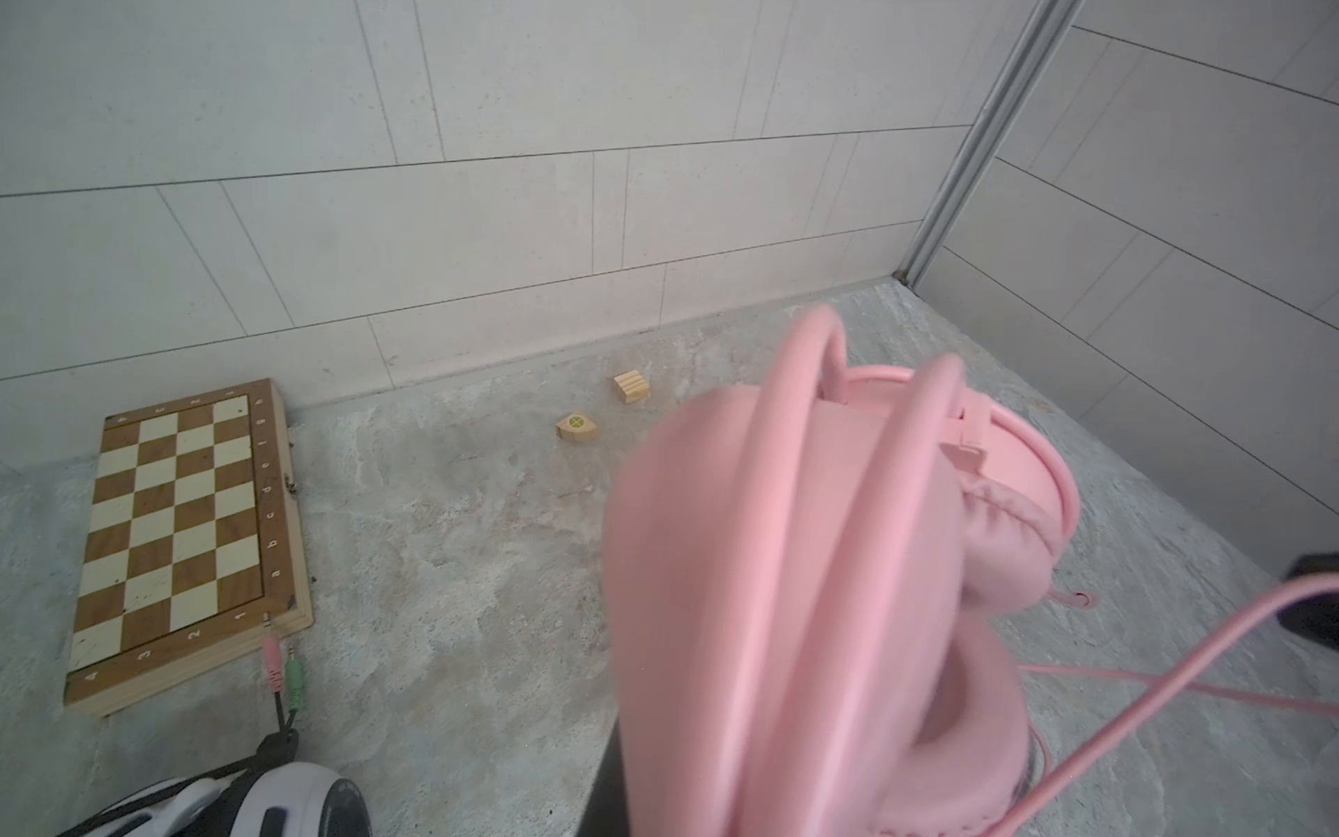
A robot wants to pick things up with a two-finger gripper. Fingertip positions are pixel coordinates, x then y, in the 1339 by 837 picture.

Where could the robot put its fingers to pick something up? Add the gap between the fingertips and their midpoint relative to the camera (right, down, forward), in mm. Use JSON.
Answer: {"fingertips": [[572, 457], [584, 408]], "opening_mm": 64, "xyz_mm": [-71, -12, 482]}

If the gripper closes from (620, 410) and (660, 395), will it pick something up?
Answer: No

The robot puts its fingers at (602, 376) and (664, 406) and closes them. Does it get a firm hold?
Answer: Yes

